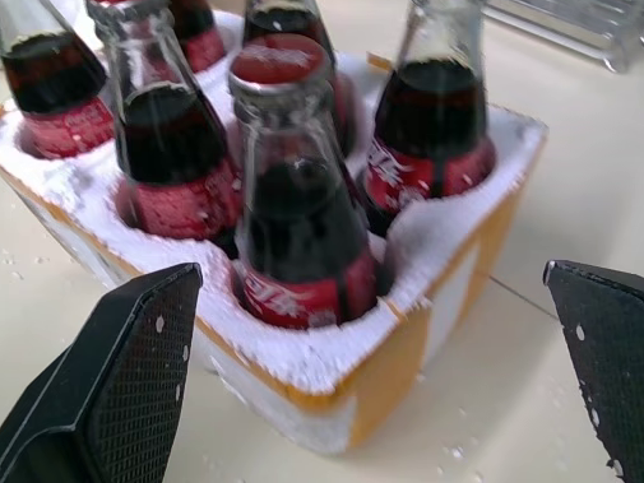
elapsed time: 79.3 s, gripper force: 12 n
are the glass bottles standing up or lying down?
standing upright
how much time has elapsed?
79.3 seconds have elapsed.
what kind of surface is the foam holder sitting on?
a pale, shiny tiled surface
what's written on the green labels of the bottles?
the labels are red, not green
distance camera the bottles at (292, 201)
Roughly is fine.
0.15 m.
